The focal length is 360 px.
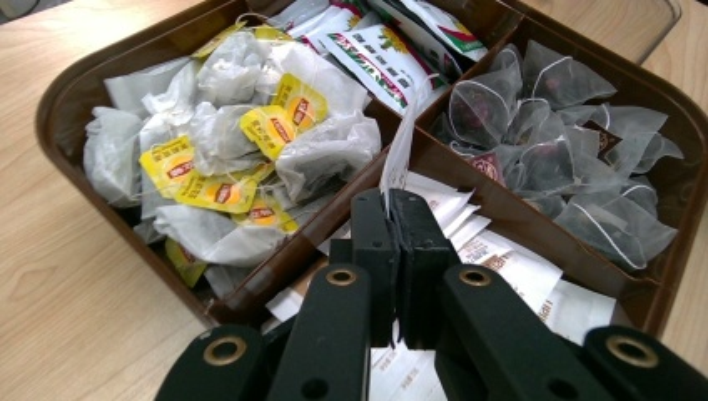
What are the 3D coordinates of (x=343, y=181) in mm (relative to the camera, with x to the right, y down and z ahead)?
(-6, -10, 189)

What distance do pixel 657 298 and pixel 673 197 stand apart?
0.245 feet

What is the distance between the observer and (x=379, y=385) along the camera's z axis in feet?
0.475

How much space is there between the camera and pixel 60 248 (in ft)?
0.596

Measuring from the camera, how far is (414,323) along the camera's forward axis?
0.082 metres

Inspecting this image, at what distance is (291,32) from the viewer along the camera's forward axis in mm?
226

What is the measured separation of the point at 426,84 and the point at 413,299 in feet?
0.555

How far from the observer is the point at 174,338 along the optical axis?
0.551 feet

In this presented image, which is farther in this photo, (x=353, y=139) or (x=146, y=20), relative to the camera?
(x=146, y=20)

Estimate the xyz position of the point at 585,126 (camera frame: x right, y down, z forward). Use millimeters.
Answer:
(122, -39, 190)

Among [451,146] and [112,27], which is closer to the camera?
[451,146]

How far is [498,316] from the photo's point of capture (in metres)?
0.062

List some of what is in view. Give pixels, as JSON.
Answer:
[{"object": "white paper sachet", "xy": [398, 151]}]

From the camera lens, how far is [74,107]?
0.533 feet

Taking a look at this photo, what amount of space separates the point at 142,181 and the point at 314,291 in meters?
0.138

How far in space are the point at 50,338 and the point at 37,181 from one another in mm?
89

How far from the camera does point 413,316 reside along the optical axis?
0.268 feet
